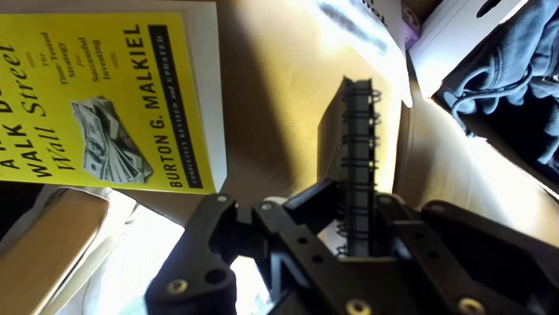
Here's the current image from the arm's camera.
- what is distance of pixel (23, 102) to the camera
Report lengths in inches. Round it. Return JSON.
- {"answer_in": 9}
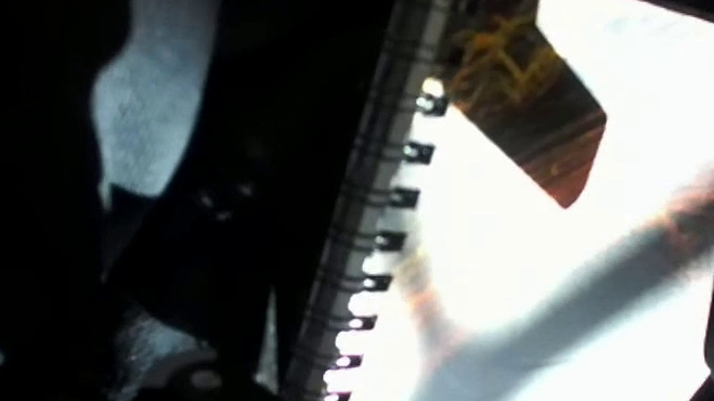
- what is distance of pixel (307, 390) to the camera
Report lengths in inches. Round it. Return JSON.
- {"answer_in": 6}
